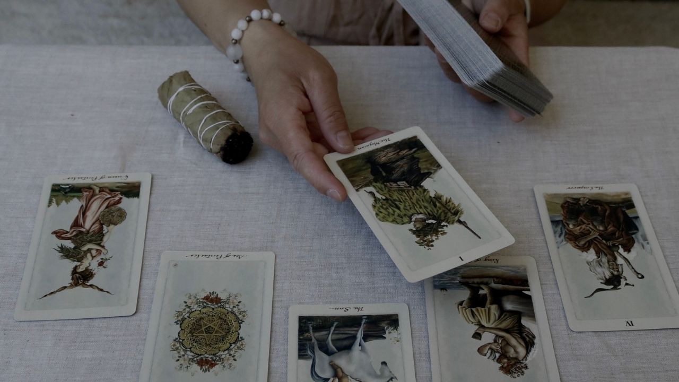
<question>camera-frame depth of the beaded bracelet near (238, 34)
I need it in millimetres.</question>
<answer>566 millimetres</answer>
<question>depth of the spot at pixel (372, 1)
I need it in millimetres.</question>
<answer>650 millimetres</answer>
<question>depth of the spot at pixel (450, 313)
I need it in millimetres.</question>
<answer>473 millimetres</answer>
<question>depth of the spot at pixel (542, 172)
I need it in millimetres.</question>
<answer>542 millimetres</answer>
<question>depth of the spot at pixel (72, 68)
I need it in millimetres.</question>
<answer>590 millimetres</answer>
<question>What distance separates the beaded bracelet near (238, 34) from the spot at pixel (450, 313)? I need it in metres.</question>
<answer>0.267 metres</answer>
